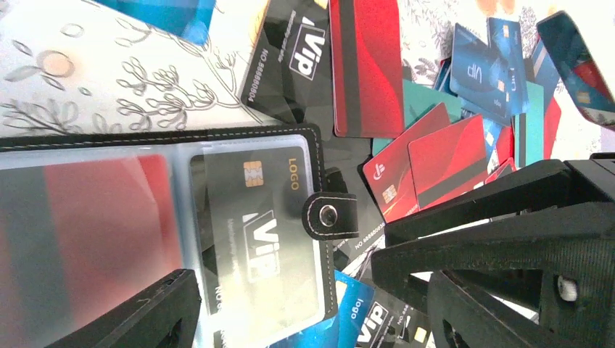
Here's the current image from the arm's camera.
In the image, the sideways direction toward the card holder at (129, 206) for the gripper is left.
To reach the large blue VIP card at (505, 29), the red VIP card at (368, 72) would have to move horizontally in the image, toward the right.
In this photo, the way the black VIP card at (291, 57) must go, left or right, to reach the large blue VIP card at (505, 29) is right.
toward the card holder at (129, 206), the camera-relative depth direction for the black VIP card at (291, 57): closer
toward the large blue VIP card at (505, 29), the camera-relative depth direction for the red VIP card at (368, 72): farther
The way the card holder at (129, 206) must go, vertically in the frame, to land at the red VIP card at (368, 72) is up.
